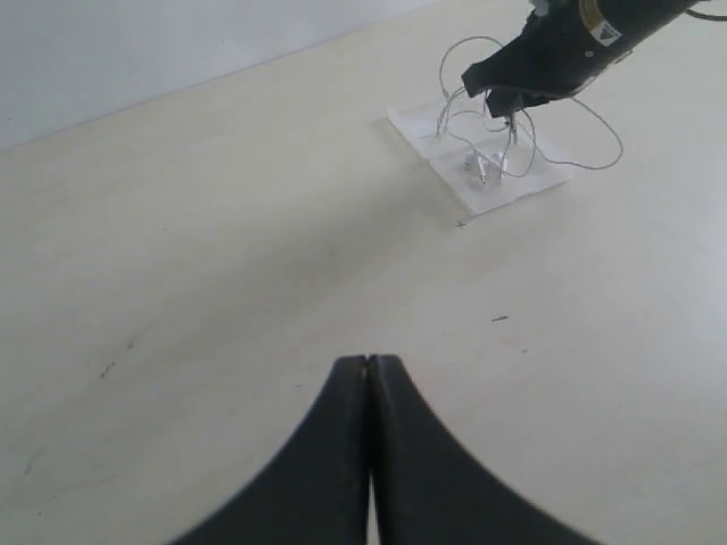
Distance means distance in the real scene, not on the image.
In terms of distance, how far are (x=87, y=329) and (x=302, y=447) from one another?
44.1 centimetres

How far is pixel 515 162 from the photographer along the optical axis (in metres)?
0.56

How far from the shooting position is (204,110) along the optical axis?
0.66 meters

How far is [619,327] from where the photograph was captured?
1.412 ft

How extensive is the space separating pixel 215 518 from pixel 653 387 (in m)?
0.40

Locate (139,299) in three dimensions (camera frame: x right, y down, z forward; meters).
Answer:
(-0.191, 0.023, 0.481)

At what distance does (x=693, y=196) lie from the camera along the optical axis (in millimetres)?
514

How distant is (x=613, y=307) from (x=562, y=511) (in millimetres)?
167

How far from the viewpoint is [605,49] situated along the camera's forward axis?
363mm

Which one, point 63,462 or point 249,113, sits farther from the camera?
point 249,113

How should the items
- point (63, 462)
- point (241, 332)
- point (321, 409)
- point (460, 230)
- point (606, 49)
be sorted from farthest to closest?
1. point (460, 230)
2. point (241, 332)
3. point (63, 462)
4. point (606, 49)
5. point (321, 409)

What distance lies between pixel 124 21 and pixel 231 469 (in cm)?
49.3

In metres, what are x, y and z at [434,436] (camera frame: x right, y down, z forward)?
(0.010, 0.024, 0.085)

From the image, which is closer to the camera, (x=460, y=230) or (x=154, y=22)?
(x=460, y=230)

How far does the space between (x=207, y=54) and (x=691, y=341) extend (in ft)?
1.95

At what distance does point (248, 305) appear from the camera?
46.8 centimetres

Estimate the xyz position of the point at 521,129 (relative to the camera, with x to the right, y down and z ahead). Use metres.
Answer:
(0.169, -0.153, 0.596)

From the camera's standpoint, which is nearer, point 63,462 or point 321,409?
point 321,409

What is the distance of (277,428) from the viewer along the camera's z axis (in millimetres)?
397

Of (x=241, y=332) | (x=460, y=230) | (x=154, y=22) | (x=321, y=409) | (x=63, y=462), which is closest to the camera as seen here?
(x=321, y=409)

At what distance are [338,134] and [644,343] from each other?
36.6 cm

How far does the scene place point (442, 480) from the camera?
0.07 metres

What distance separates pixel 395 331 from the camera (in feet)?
1.45
